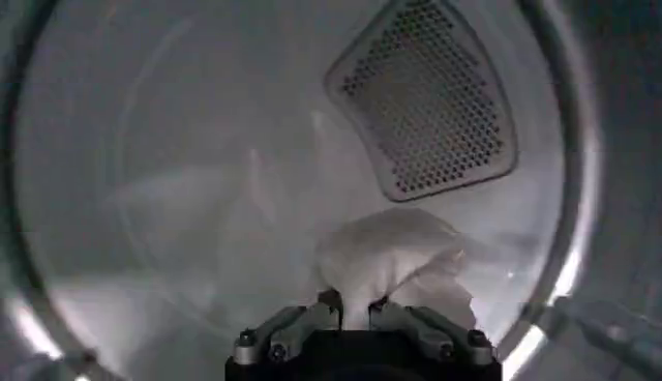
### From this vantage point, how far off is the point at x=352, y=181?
30 centimetres.

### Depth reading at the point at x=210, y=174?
31 centimetres.

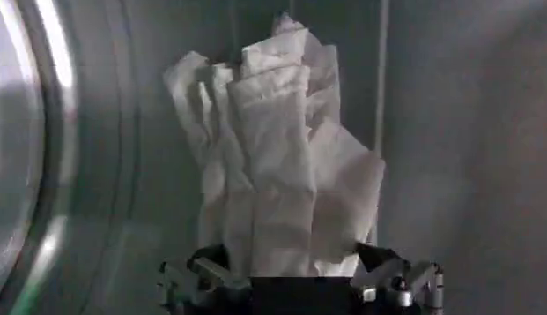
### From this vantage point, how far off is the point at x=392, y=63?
32 centimetres.

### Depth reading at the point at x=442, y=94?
30 centimetres.

